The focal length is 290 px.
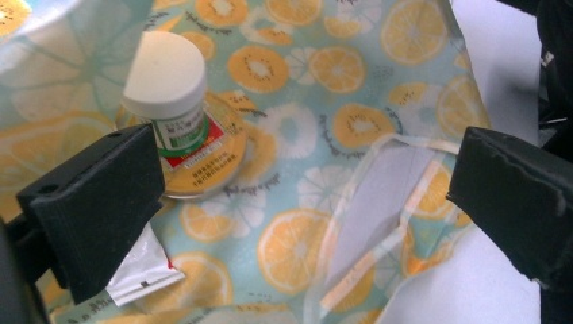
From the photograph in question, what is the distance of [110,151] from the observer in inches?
2.68

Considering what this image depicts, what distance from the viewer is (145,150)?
0.255ft

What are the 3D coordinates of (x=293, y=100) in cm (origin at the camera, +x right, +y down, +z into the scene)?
(0.6, -4.8, 22.8)

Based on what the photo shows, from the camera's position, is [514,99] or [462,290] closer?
[462,290]

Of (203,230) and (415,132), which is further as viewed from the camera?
(415,132)

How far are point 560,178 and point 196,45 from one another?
0.24 meters

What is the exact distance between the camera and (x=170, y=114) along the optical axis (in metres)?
0.13

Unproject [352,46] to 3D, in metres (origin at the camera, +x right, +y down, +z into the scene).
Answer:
(0.058, -0.102, 0.258)

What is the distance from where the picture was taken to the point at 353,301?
0.17 meters

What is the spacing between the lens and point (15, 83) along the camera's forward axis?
0.272ft

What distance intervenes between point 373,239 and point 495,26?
289 mm

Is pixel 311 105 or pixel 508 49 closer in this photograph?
pixel 311 105

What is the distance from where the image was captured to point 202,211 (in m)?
0.18

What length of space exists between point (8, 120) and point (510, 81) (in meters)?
0.37

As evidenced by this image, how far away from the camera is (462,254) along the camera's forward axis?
20.3 centimetres

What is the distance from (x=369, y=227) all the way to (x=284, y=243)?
0.06 meters

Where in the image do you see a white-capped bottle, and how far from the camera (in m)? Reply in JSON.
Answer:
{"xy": [170, 101], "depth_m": 0.126}

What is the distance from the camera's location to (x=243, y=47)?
24.2cm
